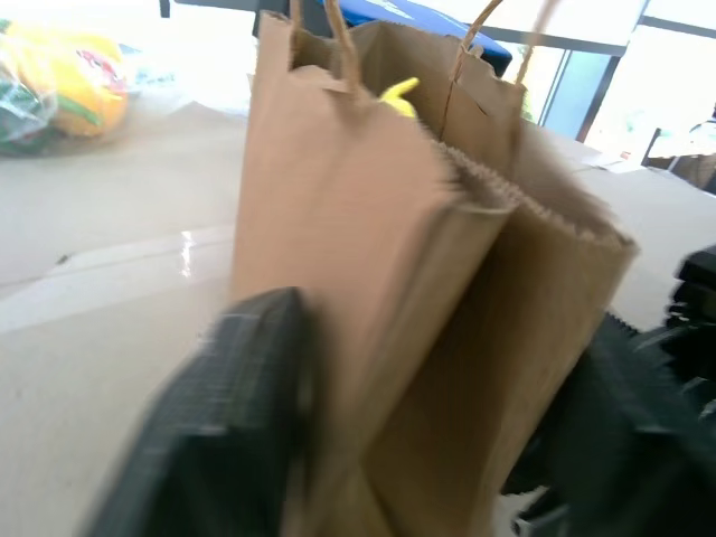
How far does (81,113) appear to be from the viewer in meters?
0.334

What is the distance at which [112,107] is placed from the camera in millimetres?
355

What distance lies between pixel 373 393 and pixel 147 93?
41.2cm

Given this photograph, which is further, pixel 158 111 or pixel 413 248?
pixel 158 111

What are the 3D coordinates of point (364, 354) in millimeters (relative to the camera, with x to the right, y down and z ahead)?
(1, 13, 67)

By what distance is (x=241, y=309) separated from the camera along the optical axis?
0.252ft

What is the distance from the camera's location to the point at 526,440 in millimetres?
69

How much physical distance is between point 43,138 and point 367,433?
1.272 ft

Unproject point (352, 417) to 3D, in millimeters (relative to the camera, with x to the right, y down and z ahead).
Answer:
(-1, 24, 70)

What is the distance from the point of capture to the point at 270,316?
0.249 ft

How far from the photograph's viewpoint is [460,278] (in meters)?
0.060

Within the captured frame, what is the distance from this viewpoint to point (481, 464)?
7.0 centimetres

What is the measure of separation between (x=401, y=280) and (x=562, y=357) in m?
0.026

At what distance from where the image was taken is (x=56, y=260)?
0.249 meters

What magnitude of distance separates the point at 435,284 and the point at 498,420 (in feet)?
0.081

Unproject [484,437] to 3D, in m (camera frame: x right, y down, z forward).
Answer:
(0.019, 0.026, 0.068)

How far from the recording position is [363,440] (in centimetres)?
7.2

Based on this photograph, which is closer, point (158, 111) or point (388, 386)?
point (388, 386)
